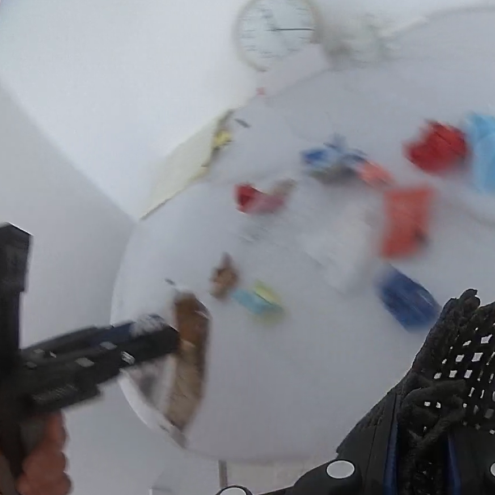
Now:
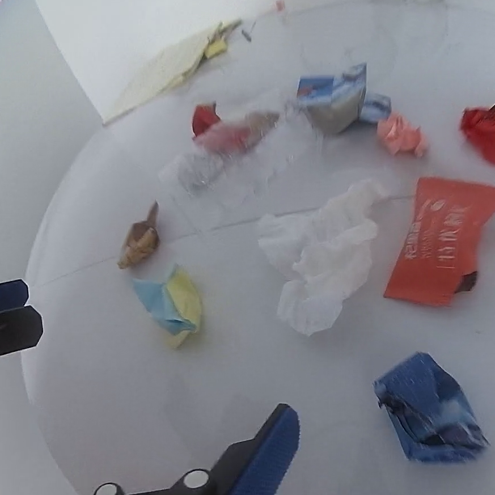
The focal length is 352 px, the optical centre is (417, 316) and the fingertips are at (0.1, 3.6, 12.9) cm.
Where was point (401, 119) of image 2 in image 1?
[370, 164]
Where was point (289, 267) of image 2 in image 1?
[327, 259]
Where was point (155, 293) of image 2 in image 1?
[248, 297]
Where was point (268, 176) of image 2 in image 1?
[300, 219]
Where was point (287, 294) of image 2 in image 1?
[328, 273]
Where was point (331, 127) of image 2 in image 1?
[331, 178]
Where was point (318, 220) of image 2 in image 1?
[337, 233]
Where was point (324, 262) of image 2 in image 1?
[344, 252]
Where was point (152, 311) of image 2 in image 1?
[250, 305]
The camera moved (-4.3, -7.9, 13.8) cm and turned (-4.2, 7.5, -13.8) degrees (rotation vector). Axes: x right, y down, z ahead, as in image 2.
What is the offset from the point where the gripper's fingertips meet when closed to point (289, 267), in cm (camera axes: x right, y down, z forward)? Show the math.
Same point in image 1: (327, 259)
Lens distortion: small
Corrected for the turn = (327, 259) rotated by (4.2, -7.5, 13.8) degrees = (295, 203)
Parallax in y = 203 - 267 = -64 px
Pixels from centre = 203 - 316 = -113 px
Depth = (focal length * move down - pixels from centre * move ahead) / parallax = (352 * (-7.9) - (-113) * 13.8) / (-64) = (-2780.8 - (-1559.4)) / (-64) = -1221.4 / (-64) = 19.1 cm
Right of the camera ≈ -7.4 cm
Down from the camera ≈ -2.8 cm
From the fingertips = (right, down, depth) - fingertips = (-7.4, -2.8, 19.1) - (0.1, 3.6, 12.9) = (-7.5, -6.4, 6.2) cm
If I closed now, would that point be between the fingertips? no
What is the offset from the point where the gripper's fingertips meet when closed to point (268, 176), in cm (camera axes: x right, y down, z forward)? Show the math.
Same point in image 1: (300, 219)
Lens distortion: too large to triangulate
Depth ≈ 25.2 cm
Right of the camera ≈ -12.2 cm
Down from the camera ≈ -11.4 cm
From the fingertips = (right, down, depth) - fingertips = (-12.2, -11.4, 25.2) - (0.1, 3.6, 12.9) = (-12.3, -15.0, 12.3) cm
If I closed now, would that point be between the fingertips? no
